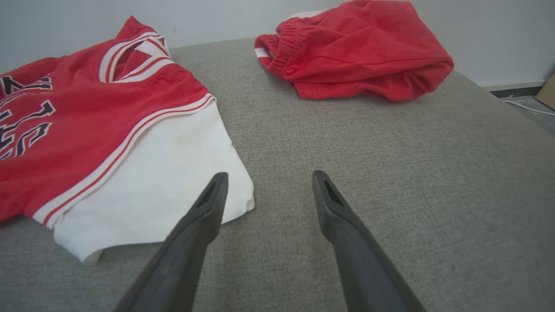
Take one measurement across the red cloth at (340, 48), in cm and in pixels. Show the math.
Real size ≈ 19.7 cm
Endpoints: (254, 46), (447, 52)
Size in the image = √((447 - 254)² + (52 - 46)²) = 193 px
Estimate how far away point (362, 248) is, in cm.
6.9
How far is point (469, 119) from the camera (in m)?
0.188
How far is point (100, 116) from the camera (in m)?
0.193
